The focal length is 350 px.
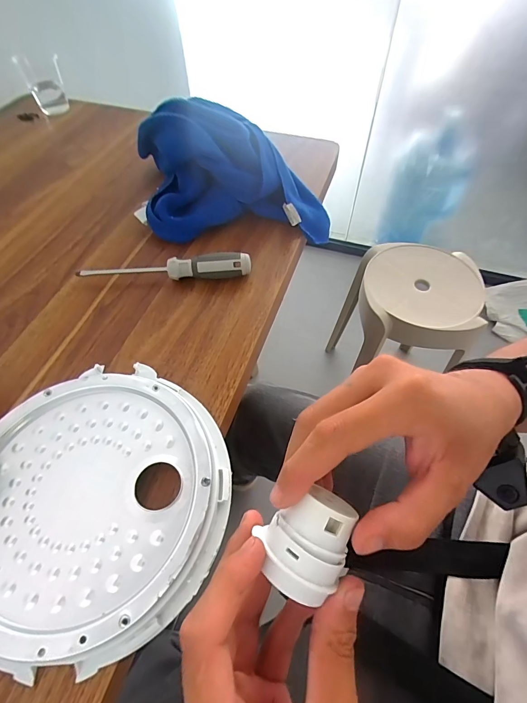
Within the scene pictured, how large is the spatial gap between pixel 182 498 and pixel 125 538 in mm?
44

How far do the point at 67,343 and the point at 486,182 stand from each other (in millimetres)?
1287

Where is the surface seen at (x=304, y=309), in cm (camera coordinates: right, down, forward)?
(14.7, -15.3, 127.6)

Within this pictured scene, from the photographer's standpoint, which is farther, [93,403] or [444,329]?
[444,329]

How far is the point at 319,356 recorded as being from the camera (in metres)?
1.249

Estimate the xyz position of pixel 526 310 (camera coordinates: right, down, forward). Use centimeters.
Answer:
(91.2, -14.0, 122.2)

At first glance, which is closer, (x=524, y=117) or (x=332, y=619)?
(x=332, y=619)

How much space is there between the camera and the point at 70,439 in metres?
0.278

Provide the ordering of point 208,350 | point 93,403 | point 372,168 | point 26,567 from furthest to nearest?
1. point 372,168
2. point 208,350
3. point 93,403
4. point 26,567

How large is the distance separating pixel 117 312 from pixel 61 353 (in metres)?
0.066

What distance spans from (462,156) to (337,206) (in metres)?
0.459

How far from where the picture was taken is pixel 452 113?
1.065m

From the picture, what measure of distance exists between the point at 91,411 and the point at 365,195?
4.572 feet

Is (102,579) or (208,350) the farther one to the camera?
(208,350)

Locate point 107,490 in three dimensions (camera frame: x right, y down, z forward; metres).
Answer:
(-0.113, 0.101, 0.256)

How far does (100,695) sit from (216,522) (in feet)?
0.360

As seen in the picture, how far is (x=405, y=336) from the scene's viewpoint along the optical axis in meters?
0.733

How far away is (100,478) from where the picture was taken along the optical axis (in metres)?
0.261

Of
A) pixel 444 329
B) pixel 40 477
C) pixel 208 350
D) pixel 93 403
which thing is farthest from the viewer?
pixel 444 329

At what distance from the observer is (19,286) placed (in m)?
0.389

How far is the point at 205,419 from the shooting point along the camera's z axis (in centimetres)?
29.2

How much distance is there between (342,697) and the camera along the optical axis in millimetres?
139

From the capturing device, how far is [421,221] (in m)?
1.274
